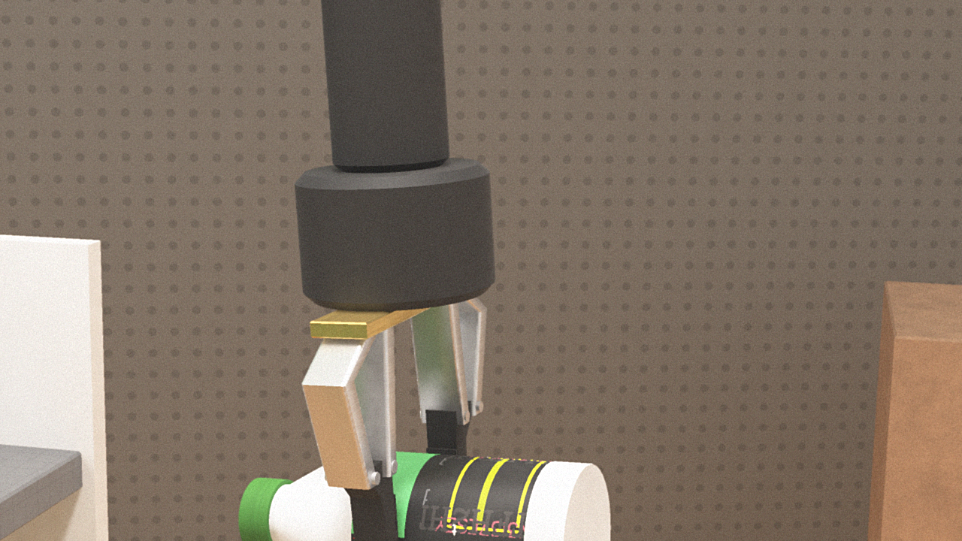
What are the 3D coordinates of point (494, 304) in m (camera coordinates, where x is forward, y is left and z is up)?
(3.178, -0.029, -0.071)

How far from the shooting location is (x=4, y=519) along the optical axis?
1060mm

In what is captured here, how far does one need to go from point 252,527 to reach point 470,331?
0.395ft

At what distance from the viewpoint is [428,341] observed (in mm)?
625

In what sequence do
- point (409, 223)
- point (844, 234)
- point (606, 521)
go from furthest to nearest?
point (844, 234) > point (606, 521) > point (409, 223)

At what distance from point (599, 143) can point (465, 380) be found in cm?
254.2

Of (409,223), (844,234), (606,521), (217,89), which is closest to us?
(409,223)

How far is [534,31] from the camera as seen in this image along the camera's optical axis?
3.087 metres

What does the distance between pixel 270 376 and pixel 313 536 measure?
2.582 m

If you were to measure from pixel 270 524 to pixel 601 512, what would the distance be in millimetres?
134

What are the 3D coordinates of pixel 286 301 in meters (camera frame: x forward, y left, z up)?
(3.126, 0.394, -0.063)

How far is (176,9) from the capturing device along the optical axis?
299.7 cm

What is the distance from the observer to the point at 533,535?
0.561 metres

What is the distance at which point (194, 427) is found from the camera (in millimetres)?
3150

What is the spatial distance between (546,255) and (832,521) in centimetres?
87.3

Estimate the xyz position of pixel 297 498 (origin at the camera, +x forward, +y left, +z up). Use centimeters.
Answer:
(61.0, 7.3, -9.0)

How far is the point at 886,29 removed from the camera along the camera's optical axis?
3170 mm

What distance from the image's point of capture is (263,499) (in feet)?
2.039

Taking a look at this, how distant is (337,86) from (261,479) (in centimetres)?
17.2

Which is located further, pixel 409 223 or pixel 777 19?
pixel 777 19

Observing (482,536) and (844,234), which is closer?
(482,536)

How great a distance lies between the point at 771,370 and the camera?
327.4 cm

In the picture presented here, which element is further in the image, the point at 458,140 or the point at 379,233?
the point at 458,140
